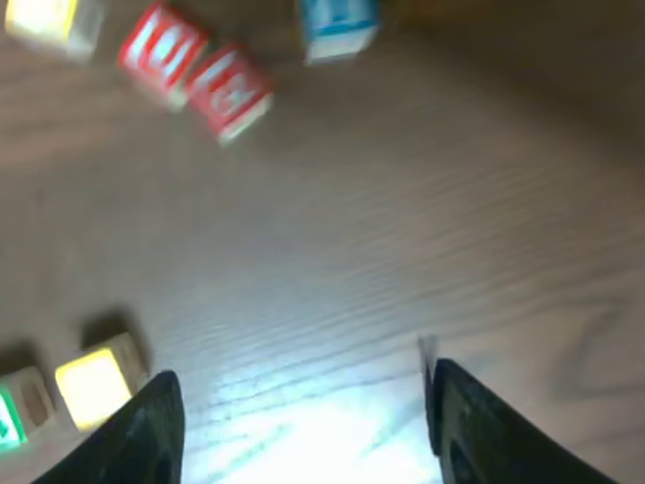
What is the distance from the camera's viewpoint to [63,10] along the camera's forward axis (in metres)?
0.21

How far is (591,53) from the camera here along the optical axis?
0.26 metres

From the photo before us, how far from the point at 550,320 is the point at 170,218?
215 millimetres

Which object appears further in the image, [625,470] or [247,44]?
[625,470]

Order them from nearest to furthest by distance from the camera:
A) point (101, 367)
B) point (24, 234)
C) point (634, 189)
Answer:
point (101, 367), point (24, 234), point (634, 189)

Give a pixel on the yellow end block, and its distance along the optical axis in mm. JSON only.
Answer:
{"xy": [91, 382], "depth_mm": 219}

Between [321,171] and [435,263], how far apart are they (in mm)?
79

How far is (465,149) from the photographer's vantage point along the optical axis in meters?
0.26

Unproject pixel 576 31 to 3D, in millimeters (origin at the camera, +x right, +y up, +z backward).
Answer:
(137, 114, -261)

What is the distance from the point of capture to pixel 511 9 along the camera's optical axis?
0.845 feet

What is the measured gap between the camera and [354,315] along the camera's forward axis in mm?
259

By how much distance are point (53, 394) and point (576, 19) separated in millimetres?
347

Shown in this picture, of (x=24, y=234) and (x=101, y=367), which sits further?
(x=24, y=234)

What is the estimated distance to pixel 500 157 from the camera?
261 mm

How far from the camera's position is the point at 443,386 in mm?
91

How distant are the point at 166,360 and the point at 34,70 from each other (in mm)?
168

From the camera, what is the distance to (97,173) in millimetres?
243

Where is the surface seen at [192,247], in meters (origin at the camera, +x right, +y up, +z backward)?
(-0.069, -0.003, -0.250)
